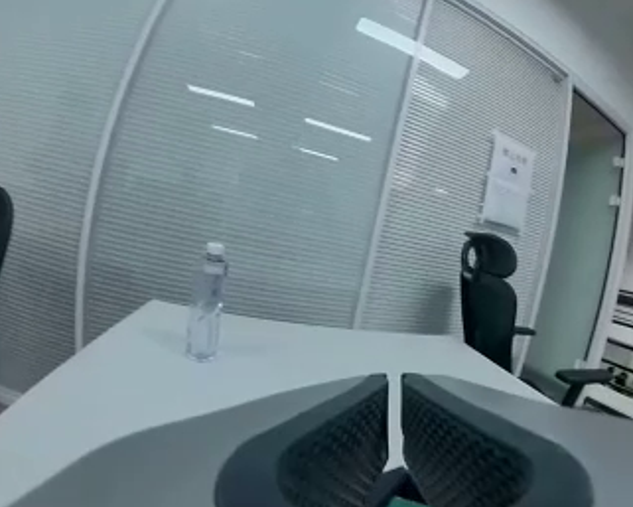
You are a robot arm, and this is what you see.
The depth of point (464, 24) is 1133mm.
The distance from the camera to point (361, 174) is 1158mm.
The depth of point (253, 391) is 514mm.
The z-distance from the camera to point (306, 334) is 827mm.
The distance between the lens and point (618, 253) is 1541mm.
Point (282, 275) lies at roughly 1159mm from the camera.
